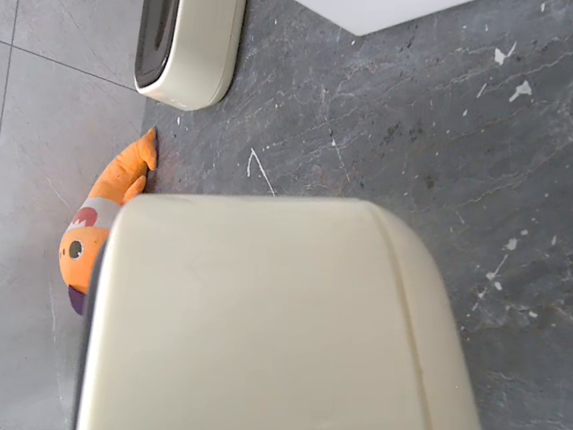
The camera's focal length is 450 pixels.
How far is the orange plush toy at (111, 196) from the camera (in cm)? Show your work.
True span: about 20.8 cm
Opposite edges: (67, 285), (142, 136)
Span in the image = sqrt((142 - 67)^2 + (285 - 136)^2) = 167 px
Depth = focal length * true span / span in the image = 450 * 20.8 / 167 = 56.0 cm
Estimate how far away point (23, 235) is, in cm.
66.8
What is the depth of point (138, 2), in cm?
71.7
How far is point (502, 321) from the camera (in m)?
0.22
